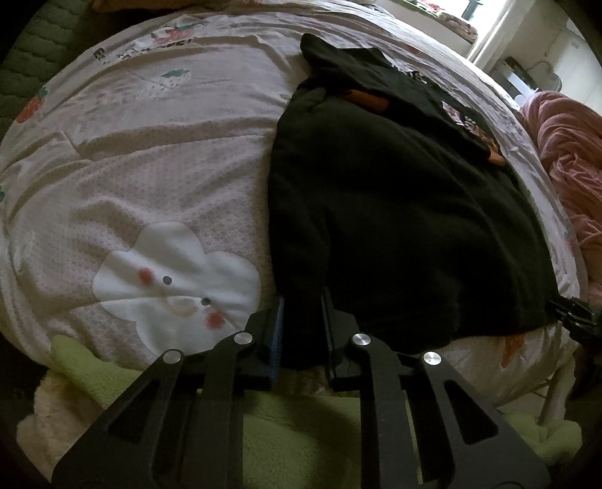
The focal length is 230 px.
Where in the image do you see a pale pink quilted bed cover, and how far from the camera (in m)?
[157,157], 0.134 m

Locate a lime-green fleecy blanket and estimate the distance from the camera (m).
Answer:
[293,425], 0.086 m

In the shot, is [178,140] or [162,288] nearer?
[162,288]

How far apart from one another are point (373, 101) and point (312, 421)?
28.5 cm

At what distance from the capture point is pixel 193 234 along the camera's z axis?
0.119m

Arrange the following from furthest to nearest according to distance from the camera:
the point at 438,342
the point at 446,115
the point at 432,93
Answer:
the point at 432,93, the point at 446,115, the point at 438,342

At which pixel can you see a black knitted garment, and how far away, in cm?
(395, 210), 14.8 cm

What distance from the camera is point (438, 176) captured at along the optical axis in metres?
0.162

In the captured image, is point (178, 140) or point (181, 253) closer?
point (181, 253)

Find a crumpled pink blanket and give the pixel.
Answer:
(564, 157)

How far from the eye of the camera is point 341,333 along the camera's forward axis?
83mm

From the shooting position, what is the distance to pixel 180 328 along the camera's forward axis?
9.9 centimetres

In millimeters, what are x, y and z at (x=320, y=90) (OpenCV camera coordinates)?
(20, -149, 197)

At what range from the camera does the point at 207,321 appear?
0.344ft

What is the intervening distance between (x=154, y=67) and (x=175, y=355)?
0.346 metres

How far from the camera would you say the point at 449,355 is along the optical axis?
0.122 metres

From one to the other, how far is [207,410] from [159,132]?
0.590ft

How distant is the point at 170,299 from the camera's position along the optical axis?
10.2 cm

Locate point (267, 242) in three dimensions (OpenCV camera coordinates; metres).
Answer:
(-0.019, 0.002, 0.130)

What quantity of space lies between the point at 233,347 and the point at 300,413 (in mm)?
57

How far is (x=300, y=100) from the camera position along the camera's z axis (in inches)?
7.03
